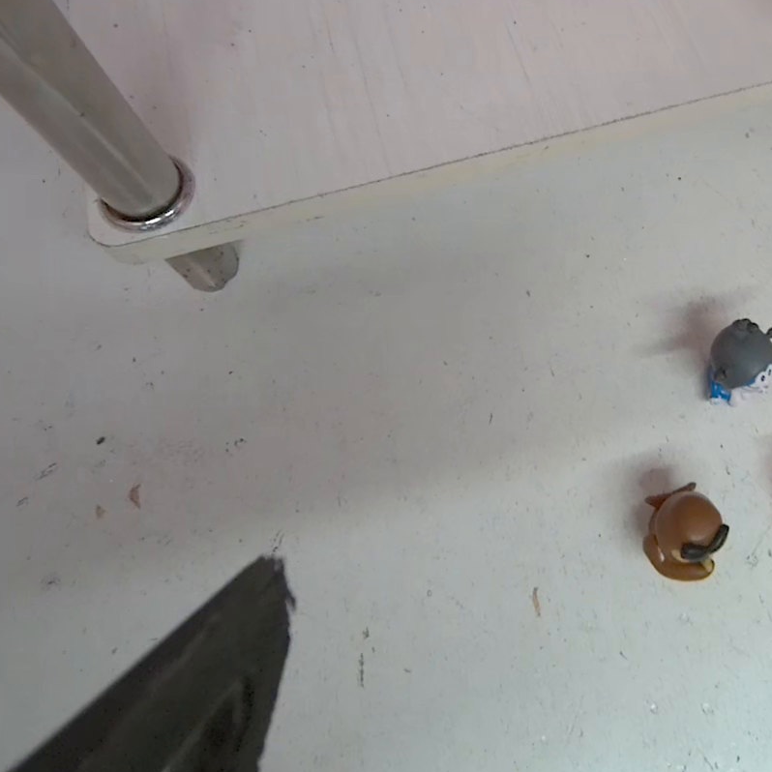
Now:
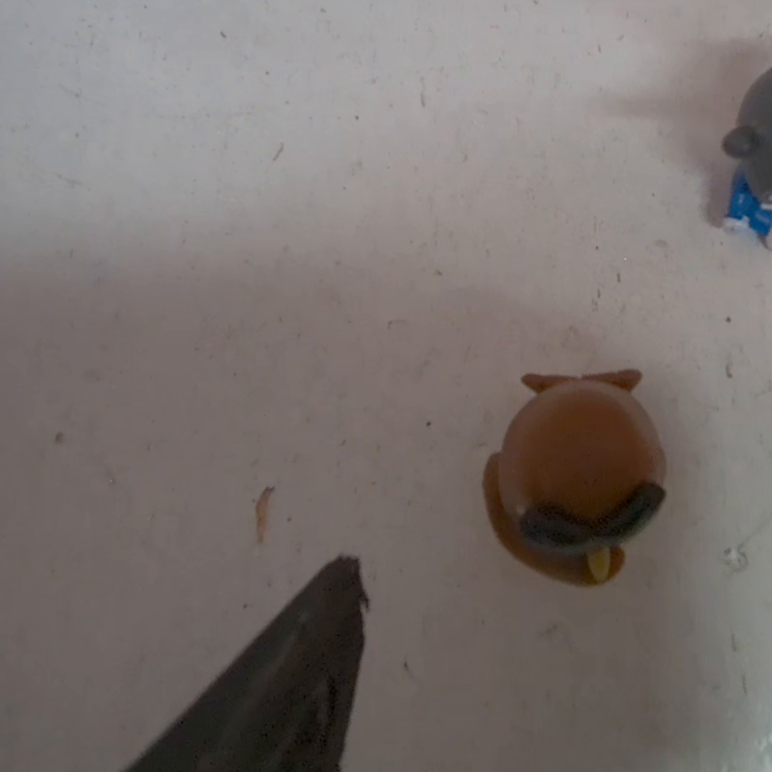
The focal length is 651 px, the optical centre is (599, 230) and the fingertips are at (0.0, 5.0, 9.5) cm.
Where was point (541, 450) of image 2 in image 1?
[677, 524]
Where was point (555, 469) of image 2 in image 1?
[688, 528]
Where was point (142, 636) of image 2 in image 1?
[498, 676]
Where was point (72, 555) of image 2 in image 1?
[453, 648]
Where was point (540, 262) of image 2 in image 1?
[629, 440]
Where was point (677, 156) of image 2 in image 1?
[678, 370]
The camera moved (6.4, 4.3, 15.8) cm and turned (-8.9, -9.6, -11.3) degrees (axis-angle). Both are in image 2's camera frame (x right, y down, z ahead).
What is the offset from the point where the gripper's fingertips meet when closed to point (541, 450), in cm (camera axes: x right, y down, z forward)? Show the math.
Match in image 1: (677, 524)
Lens distortion: small
With the camera's turn undone = (677, 524) rotated by (8.9, 9.6, 11.3) degrees = (734, 435)
Shift in x = 734 - 541 = 193 px
Pixels from centre = 734 - 599 = 135 px
Depth = (focal length * move right - pixels from centre * move ahead) / shift = (651 * 6.4 - 135 * 15.8) / 193 = (4166.4 - 2133) / 193 = 2033.4 / 193 = 10.5 cm
Right of the camera ≈ -0.9 cm
Down from the camera ≈ 3.3 cm
Offset = (right, down, depth) - fingertips = (-0.9, 3.3, 10.5) - (0.0, 5.0, 9.5) = (-0.9, -1.7, 1.0) cm
Between the fingers? no
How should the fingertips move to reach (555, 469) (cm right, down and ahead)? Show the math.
Match in image 1: (688, 528)
Lens distortion: small
With the camera's turn undone = (688, 528) rotated by (8.9, 9.6, 11.3) degrees = (744, 442)
Shift in x = 744 - 555 = 189 px
Pixels from centre = 744 - 599 = 145 px
Depth = (focal length * move right - pixels from centre * move ahead) / shift = (651 * 6.4 - 145 * 15.8) / 189 = (4166.4 - 2291) / 189 = 1875.4 / 189 = 9.9 cm
Right of the camera ≈ -0.7 cm
Down from the camera ≈ 3.4 cm
Offset = (right, down, depth) - fingertips = (-0.7, 3.4, 9.9) - (0.0, 5.0, 9.5) = (-0.7, -1.6, 0.4) cm
Between the fingers? maybe
